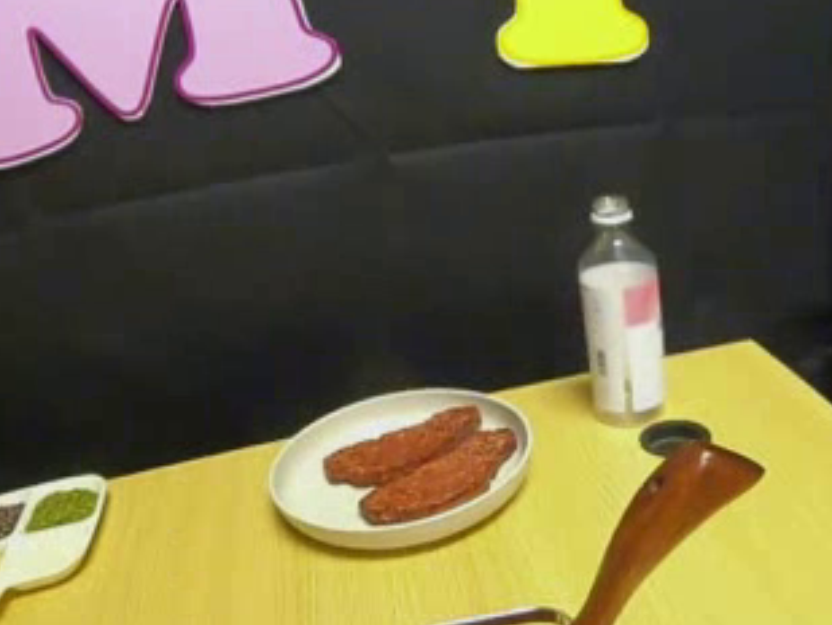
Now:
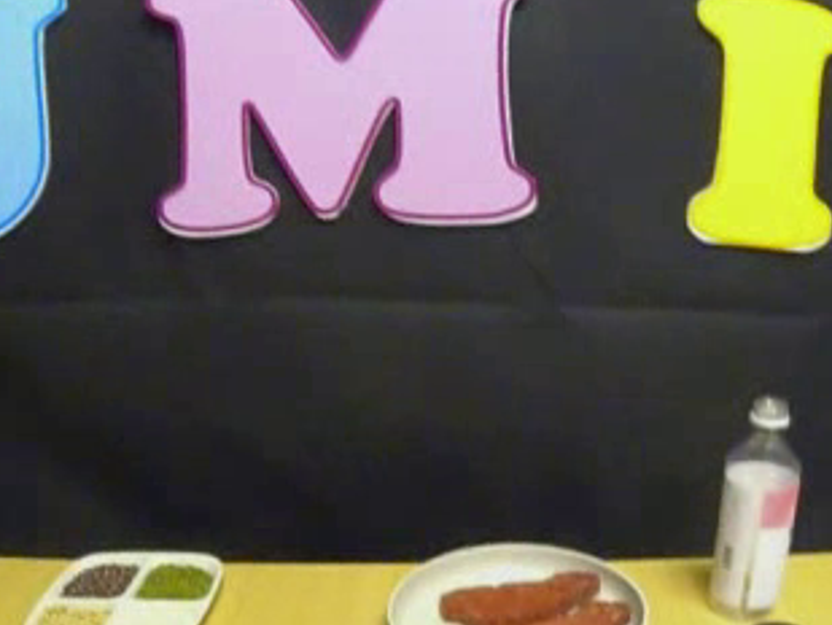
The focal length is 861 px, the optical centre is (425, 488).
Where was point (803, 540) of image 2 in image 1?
[680, 337]
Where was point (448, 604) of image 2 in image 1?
[331, 466]
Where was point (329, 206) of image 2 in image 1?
[133, 107]
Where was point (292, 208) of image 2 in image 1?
[96, 118]
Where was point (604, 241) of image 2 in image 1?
[417, 85]
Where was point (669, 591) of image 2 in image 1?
[552, 409]
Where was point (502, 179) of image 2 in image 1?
[301, 45]
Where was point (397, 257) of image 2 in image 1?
[211, 142]
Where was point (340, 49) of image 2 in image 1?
out of view
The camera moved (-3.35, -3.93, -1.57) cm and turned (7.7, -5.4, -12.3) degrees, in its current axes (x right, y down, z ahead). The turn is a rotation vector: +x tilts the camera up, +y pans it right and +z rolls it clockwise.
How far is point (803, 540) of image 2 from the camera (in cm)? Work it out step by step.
Same point in image 1: (680, 337)
Lens distortion: too large to triangulate
Depth ≈ 89.9 cm
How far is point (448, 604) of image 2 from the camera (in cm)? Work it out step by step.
Same point in image 1: (331, 466)
Lens distortion: too large to triangulate
Depth ≈ 68.0 cm
